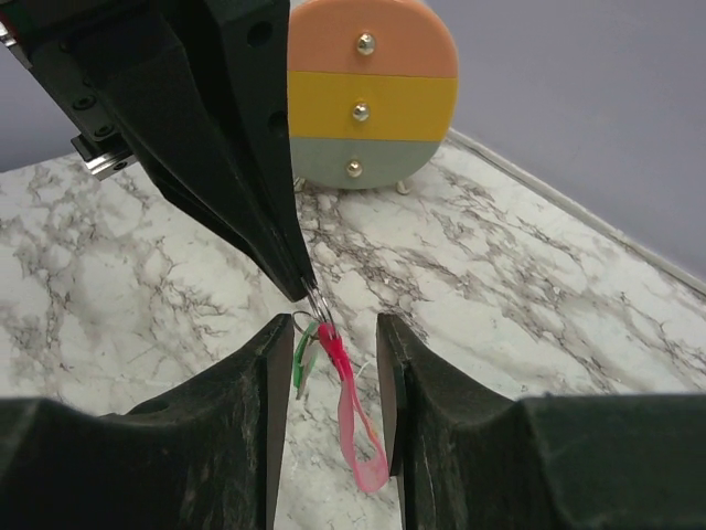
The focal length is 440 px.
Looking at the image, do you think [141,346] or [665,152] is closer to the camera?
[141,346]

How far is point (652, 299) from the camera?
519 mm

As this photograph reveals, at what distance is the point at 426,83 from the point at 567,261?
0.933 feet

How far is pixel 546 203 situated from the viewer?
0.636 metres

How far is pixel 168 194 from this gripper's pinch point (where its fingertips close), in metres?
0.094

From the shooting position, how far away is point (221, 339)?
43.7 centimetres

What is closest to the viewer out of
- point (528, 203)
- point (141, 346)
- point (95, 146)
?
point (95, 146)

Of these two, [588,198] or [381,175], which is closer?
[381,175]

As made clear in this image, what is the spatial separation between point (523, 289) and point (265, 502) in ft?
1.561

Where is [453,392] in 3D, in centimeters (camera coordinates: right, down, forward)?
(1.8, 2.3, 8.0)

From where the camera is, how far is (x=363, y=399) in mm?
404

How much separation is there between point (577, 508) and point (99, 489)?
39 millimetres

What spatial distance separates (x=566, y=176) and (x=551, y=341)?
307mm

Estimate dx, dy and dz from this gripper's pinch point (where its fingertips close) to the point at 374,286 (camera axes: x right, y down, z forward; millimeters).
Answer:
(29, 4, 351)

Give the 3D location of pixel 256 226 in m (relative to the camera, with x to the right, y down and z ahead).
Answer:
(-0.036, -0.015, 0.158)

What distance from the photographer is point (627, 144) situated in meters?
0.565

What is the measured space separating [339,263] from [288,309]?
0.090m

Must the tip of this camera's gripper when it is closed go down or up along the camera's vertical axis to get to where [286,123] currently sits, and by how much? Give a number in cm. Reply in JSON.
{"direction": "up", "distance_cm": 6.6}

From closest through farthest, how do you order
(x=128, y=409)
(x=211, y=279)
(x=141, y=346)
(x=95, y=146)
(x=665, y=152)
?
(x=95, y=146) < (x=128, y=409) < (x=141, y=346) < (x=211, y=279) < (x=665, y=152)

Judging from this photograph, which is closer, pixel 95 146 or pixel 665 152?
pixel 95 146

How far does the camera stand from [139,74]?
0.100 m

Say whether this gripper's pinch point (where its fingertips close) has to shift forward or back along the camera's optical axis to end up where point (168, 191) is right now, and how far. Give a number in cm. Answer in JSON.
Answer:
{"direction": "forward", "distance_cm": 3.3}

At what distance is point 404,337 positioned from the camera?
11.7 cm

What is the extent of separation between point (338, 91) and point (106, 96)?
42.2cm

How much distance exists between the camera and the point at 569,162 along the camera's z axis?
0.639 m

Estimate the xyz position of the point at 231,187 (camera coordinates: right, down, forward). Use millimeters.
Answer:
(-41, -27, 145)

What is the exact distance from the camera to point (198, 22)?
0.364ft
